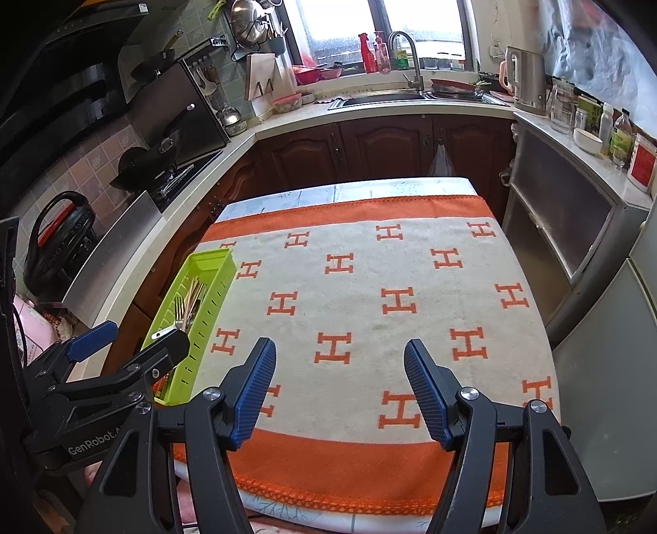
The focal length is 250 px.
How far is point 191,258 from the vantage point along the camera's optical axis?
45.6cm

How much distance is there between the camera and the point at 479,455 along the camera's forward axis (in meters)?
0.048

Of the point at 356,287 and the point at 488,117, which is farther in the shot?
the point at 488,117

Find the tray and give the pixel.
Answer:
(214,279)

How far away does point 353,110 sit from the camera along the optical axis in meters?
0.786

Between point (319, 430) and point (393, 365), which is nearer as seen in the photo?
point (319, 430)

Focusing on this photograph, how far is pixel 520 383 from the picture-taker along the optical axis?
0.742 feet

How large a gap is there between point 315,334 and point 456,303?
19.8 centimetres

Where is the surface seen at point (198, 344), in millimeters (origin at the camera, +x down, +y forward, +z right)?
(97, 336, -218)

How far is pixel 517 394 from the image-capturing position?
0.721 ft

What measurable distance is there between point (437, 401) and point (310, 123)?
1020mm

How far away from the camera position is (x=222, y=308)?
1.320 feet

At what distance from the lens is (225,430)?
0.062m

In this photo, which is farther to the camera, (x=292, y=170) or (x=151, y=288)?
(x=292, y=170)

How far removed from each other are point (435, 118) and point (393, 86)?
0.561 meters

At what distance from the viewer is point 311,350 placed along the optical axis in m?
0.322

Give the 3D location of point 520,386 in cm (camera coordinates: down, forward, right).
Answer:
(12.5, 22.4, 21.4)

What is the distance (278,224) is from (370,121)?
61.6 cm
